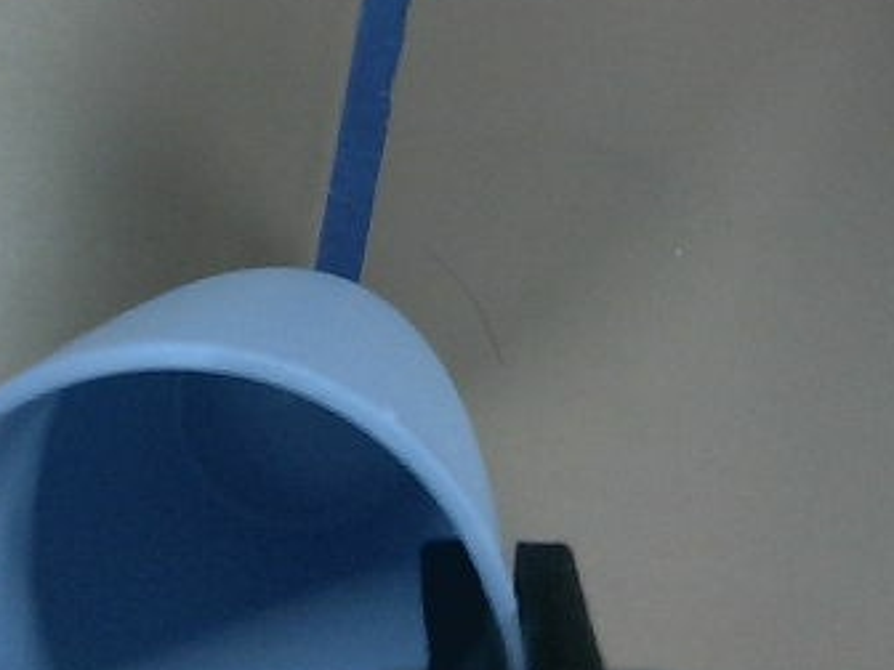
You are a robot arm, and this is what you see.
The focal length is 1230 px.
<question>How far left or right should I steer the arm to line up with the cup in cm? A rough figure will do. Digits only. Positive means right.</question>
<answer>-5</answer>
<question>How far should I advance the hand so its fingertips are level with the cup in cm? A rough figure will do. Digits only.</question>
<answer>6</answer>
